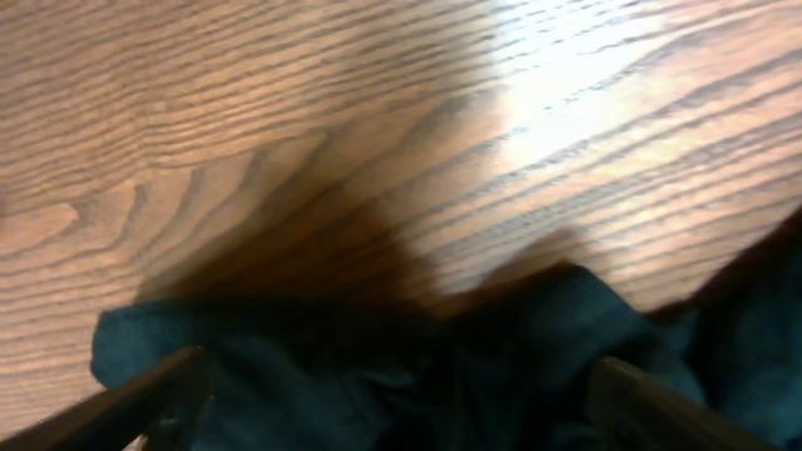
**What horizontal-and-vertical displacement aligns the gripper with the dark cloth at (343, 380)? [millimeters] No need to be exact.**
left by 24 millimetres and down by 63 millimetres

**What distance separates the dark cloth at (343, 380) from the camera? [millimeters] No need to be exact.**
~173 millimetres

